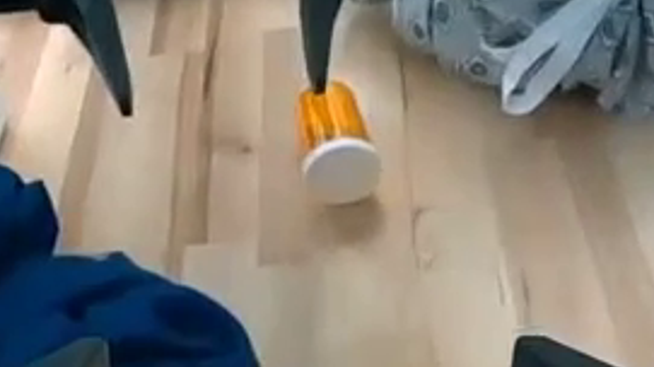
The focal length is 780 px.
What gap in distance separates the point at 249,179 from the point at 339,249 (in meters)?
0.081

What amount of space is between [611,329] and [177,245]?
0.792 feet

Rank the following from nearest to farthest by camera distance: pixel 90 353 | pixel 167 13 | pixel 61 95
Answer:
pixel 90 353 < pixel 61 95 < pixel 167 13

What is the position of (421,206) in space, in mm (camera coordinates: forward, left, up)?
(467, -54, -14)

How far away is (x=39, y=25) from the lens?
0.631 metres

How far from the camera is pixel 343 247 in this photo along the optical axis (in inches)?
17.75

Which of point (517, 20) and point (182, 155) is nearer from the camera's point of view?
point (517, 20)

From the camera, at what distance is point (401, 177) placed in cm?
48.4

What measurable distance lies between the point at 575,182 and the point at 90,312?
0.943 feet

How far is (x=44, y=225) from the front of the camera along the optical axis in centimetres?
36.6

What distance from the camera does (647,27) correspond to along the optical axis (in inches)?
17.15

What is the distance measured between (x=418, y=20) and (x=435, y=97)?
5.1cm

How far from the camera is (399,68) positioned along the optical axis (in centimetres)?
55.2

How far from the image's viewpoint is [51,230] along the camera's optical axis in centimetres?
37.2

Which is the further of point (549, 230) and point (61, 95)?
point (61, 95)

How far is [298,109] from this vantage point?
495 mm

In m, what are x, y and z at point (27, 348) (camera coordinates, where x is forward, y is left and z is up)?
(0.307, 0.123, -0.068)

